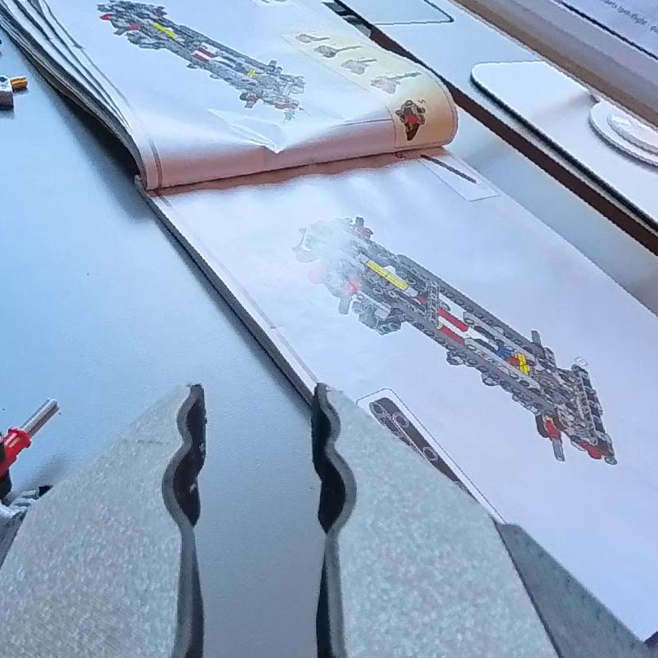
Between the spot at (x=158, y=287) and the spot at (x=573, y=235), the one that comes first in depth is the spot at (x=158, y=287).
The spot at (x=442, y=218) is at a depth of 36 cm.
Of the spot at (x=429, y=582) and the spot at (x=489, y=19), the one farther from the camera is the spot at (x=489, y=19).
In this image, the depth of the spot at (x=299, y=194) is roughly 34 cm.
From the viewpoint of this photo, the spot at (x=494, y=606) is 8 cm away.
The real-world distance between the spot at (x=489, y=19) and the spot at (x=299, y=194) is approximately 18 cm.
